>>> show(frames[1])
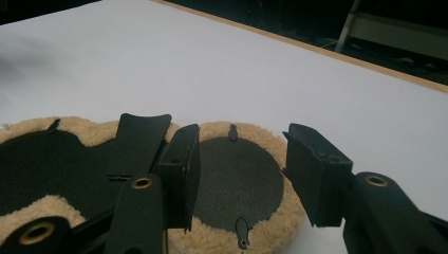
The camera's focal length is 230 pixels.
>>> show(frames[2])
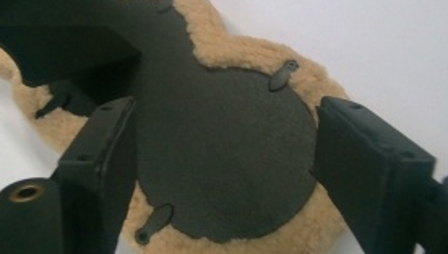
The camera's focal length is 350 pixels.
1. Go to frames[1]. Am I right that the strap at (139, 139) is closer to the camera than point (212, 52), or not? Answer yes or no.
yes
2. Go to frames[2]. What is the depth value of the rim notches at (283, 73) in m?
approximately 0.18 meters
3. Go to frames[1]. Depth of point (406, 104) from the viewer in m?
approximately 0.33 meters
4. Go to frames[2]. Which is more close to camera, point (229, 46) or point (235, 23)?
point (229, 46)
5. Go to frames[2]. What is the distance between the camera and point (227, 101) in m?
approximately 0.18 meters
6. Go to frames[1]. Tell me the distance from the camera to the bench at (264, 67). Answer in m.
approximately 0.38 meters
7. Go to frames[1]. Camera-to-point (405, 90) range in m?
approximately 0.36 meters
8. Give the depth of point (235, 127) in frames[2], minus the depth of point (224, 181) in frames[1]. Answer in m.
-0.05 meters
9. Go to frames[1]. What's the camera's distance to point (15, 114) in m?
approximately 0.28 meters
